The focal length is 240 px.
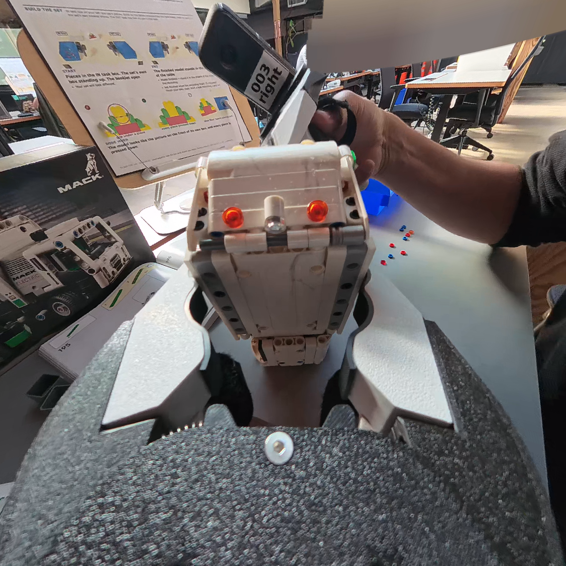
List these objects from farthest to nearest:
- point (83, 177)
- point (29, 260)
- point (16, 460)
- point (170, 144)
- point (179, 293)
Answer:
point (170, 144), point (83, 177), point (29, 260), point (16, 460), point (179, 293)

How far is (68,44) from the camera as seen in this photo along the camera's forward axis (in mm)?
351

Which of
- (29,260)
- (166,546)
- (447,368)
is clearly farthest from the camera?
(29,260)

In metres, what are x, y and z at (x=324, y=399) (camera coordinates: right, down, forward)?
(0.042, 0.119, 0.242)

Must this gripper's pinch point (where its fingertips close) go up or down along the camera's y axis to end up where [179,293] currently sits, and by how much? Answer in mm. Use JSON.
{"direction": "down", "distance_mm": 19}

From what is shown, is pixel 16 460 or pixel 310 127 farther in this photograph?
pixel 16 460

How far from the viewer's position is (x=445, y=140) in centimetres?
278.2

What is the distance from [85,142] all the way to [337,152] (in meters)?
0.46

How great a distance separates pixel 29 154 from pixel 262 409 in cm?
40.9

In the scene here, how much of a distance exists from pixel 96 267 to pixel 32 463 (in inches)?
14.63

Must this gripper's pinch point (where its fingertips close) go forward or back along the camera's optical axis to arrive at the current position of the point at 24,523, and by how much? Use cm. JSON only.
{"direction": "back", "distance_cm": 11.0}

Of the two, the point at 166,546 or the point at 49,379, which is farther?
the point at 49,379

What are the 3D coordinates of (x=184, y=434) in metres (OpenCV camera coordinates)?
(-0.021, 0.033, 0.052)

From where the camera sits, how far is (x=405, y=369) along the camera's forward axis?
7.1 cm

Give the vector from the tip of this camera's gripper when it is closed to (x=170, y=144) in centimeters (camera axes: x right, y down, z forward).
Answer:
(-20.4, -23.6, 27.6)

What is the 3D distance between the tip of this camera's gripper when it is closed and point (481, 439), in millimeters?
119

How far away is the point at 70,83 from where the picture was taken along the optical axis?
0.35m

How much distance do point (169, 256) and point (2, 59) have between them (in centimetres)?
465.7

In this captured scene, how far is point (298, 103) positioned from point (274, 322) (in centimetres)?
14.4

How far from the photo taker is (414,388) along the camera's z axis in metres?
0.07

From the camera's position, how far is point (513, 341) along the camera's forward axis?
27.4cm

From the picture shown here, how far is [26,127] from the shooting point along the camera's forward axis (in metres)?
2.59

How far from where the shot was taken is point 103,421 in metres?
0.06

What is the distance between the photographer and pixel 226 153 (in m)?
0.09

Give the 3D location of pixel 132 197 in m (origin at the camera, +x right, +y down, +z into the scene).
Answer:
(-0.445, -0.254, 0.703)

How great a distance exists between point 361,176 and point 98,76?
44.2 cm
